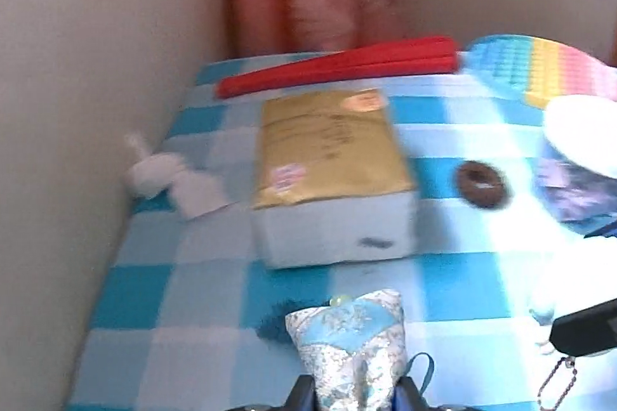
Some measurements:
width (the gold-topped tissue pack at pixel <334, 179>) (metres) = 0.093
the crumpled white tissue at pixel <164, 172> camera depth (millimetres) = 346
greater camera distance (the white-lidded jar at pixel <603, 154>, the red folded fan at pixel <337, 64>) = red folded fan
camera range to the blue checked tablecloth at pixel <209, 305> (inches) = 11.5
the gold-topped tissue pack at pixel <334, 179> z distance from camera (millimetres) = 275
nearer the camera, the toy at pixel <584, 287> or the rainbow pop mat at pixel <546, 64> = toy
